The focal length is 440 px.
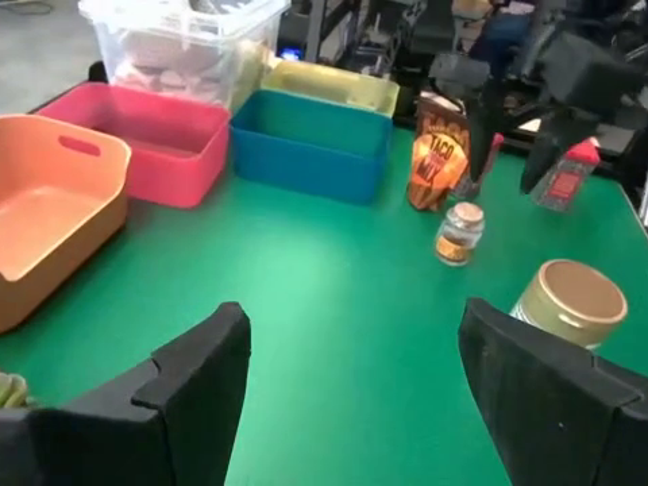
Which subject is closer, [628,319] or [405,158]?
[628,319]

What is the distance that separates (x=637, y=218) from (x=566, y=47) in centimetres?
40.5

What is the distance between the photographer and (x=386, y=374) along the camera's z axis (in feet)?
1.165

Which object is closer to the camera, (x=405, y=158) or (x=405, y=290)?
(x=405, y=290)

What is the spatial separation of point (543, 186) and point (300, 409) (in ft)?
1.488

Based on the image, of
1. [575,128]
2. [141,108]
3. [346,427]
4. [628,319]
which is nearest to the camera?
[346,427]

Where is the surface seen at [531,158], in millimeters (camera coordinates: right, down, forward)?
(195, -79, 416)

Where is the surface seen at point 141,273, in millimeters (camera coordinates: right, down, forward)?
(-169, 28, 397)

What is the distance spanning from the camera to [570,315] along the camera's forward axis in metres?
0.291

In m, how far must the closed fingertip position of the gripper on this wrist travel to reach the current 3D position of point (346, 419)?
0.238

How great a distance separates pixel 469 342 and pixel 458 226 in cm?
37.1

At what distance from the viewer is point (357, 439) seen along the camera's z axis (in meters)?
0.310

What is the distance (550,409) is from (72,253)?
0.377 meters

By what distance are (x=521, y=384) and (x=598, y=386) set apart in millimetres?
17

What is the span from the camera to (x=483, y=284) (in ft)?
1.503

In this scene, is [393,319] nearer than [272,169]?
Yes

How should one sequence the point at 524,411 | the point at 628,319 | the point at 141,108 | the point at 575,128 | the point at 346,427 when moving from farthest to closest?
the point at 141,108 → the point at 628,319 → the point at 575,128 → the point at 346,427 → the point at 524,411

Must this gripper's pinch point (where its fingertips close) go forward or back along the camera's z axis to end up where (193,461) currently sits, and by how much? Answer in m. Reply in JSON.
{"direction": "back", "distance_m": 0.042}

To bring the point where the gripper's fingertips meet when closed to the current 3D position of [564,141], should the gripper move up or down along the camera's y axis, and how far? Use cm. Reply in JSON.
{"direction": "up", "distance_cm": 11.0}

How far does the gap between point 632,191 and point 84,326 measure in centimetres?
77.6

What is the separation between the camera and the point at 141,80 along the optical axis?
1.735 ft

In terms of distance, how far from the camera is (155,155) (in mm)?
424

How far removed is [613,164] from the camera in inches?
28.04

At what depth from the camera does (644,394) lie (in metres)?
0.062

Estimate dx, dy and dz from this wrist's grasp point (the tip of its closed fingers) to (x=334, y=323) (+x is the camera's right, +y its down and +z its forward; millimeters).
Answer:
(1, 51, 278)

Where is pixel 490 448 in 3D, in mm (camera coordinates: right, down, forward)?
(122, 151, 320)

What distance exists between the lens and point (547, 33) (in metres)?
0.342
